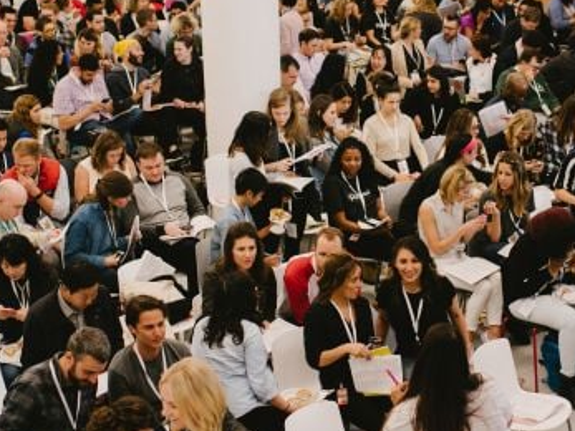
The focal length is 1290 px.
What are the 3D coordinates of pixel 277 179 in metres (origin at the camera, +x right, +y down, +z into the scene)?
(-0.07, -0.25, 9.05)

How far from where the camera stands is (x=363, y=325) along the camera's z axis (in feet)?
22.2

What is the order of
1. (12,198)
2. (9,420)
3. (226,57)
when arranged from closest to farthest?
(9,420), (12,198), (226,57)

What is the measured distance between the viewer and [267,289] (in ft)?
23.8

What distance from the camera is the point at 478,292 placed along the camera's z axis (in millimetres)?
7717

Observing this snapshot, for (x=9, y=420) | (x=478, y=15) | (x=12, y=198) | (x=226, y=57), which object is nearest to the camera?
(x=9, y=420)

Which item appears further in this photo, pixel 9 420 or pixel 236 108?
pixel 236 108

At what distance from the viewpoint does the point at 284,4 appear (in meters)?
14.1

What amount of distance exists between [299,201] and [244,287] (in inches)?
124

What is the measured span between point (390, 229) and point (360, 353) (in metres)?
2.23

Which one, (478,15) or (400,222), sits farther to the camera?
(478,15)

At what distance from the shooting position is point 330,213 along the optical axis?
28.4ft

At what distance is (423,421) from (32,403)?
1.89 metres

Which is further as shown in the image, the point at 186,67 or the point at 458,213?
the point at 186,67

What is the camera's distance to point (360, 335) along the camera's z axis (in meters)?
6.74

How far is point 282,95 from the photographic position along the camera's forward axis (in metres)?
9.53

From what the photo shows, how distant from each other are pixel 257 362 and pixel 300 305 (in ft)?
3.89

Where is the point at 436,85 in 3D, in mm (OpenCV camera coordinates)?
(1311, -1149, 11305)

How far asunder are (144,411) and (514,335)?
3.68 m

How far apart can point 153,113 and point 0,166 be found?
2.49m

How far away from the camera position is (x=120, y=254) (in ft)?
26.2

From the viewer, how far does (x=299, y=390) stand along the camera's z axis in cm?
663

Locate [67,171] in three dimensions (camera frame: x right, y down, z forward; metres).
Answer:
(-1.66, -0.33, 10.06)
